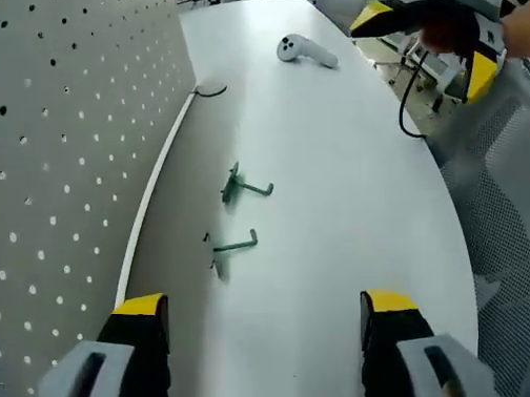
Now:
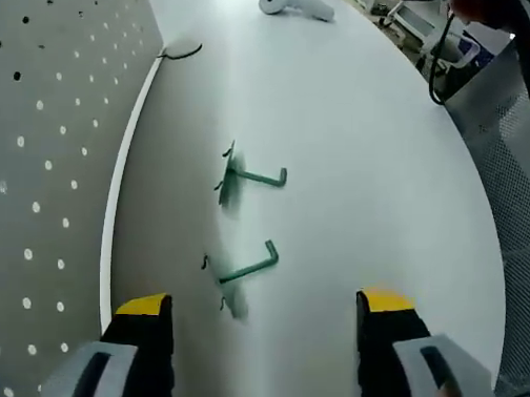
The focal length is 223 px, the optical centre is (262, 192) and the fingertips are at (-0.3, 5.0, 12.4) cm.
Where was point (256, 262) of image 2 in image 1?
[241, 241]
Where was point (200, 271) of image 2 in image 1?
[201, 243]
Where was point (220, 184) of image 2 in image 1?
[224, 188]
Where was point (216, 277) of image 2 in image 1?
[212, 247]
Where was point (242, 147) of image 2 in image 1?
[245, 167]
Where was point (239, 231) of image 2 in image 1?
[233, 222]
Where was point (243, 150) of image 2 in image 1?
[246, 170]
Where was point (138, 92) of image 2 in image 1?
[171, 124]
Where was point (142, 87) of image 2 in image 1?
[175, 120]
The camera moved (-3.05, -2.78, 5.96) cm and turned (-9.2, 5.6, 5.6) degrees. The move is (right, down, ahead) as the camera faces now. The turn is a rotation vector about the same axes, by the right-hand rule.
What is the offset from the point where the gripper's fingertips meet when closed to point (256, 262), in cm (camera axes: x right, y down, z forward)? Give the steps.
Same point in image 1: (241, 241)
Lens distortion: small
Corrected for the turn = (241, 241) rotated by (9.2, -5.6, -5.6) degrees = (223, 208)
Parallax in y = 208 − 262 = -54 px
Pixels from centre = 208 − 192 = 16 px
Depth = (focal length × move down − pixels from centre × move ahead) / parallax = (223 × (-2.78) − 16 × 5.96) / (-54) = (-619.94 − 95.36) / (-54) = -715.3 / (-54) = 13.2 cm
Right of the camera ≈ -0.4 cm
Down from the camera ≈ 4.3 cm
Offset = (right, down, depth) − fingertips = (-0.4, 4.3, 13.2) − (-0.3, 5.0, 12.4) = (-0.1, -0.7, 0.8) cm
If I closed now, would that point be between the fingertips? maybe
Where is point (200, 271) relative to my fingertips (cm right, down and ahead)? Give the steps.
Same point in image 1: (201, 243)
Lens distortion: small
Corrected for the turn = (201, 243) rotated by (9.2, -5.6, -5.6) degrees = (182, 214)
Parallax in y = 214 − 271 = -57 px
Pixels from centre = 214 − 192 = 22 px
Depth = (focal length × move down − pixels from centre × move ahead) / parallax = (223 × (-2.78) − 22 × 5.96) / (-57) = (-619.94 − 131.12) / (-57) = -751.06 / (-57) = 13.2 cm
Right of the camera ≈ -4.0 cm
Down from the camera ≈ 5.0 cm
Offset = (right, down, depth) − fingertips = (-4.0, 5.0, 13.2) − (-0.3, 5.0, 12.4) = (-3.7, 0.0, 0.8) cm
If I closed now, would that point be between the fingertips? maybe
